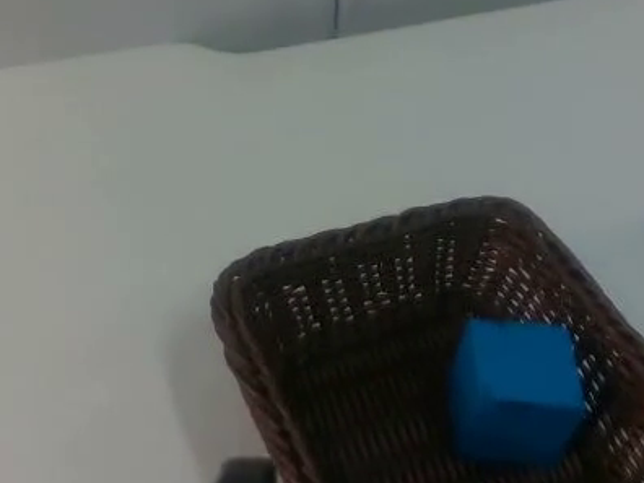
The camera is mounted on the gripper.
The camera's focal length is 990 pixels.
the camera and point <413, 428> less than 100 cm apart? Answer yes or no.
yes
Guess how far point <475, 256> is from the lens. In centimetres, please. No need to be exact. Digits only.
56
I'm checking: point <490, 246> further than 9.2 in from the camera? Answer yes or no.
yes
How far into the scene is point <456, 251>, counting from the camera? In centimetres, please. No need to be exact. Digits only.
56
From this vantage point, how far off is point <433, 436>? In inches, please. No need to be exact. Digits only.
20
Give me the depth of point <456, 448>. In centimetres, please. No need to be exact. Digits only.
50
